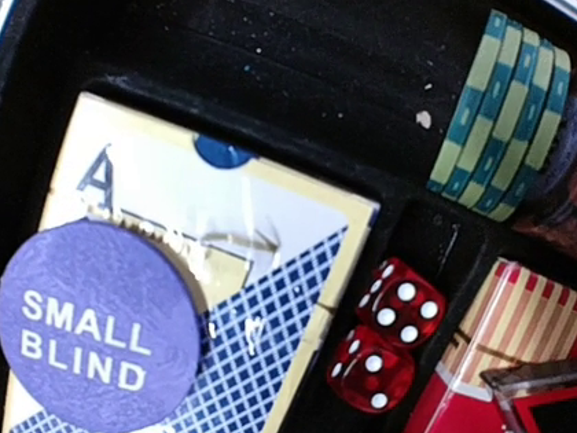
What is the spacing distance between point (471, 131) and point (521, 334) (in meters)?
0.05

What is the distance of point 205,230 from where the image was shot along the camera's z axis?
0.09 meters

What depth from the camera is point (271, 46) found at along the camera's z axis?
105mm

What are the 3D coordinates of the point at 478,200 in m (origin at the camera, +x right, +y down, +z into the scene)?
(0.036, -0.003, 0.083)

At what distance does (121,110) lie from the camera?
0.09 m

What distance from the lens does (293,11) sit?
0.10 metres

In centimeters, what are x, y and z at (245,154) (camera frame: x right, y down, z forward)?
(-0.8, -1.2, 8.8)

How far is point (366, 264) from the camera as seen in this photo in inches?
3.81

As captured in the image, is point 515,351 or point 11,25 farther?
point 515,351

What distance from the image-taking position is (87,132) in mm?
87

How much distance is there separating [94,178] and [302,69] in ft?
0.17

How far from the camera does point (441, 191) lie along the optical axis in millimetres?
87

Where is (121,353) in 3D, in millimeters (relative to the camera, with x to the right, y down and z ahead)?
(-34, 27, 87)

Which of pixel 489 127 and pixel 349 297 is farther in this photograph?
pixel 349 297

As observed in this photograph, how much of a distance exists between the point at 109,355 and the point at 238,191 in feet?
0.14

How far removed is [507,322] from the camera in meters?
0.09

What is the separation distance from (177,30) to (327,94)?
0.04 meters

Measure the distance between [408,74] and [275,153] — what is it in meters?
0.04

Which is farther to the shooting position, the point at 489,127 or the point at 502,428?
the point at 502,428

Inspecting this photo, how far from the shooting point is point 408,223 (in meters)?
0.11

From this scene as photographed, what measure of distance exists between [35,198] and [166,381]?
1.87 inches
